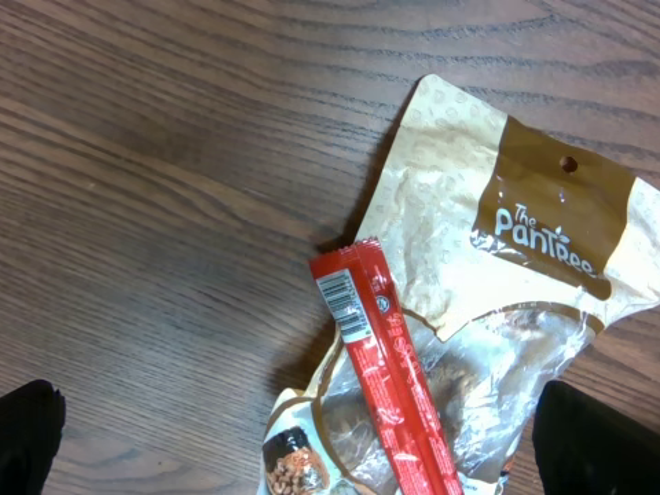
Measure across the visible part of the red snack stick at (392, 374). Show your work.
Actual size ≈ 2.7 cm
Edges: (362, 386), (418, 364)
Apparent size = √((418 − 362)² + (386 − 364)²) = 60 px
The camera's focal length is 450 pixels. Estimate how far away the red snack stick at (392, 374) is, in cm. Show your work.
Distance from the camera = focal length × actual size ÷ apparent size = 450 × 2.7 ÷ 60 = 20.2 cm
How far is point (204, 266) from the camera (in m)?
0.222
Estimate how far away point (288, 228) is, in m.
0.216
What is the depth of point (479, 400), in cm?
20.8
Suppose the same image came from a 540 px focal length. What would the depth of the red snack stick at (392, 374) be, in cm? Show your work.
Distance from the camera = focal length × actual size ÷ apparent size = 540 × 2.7 ÷ 60 = 24.3 cm
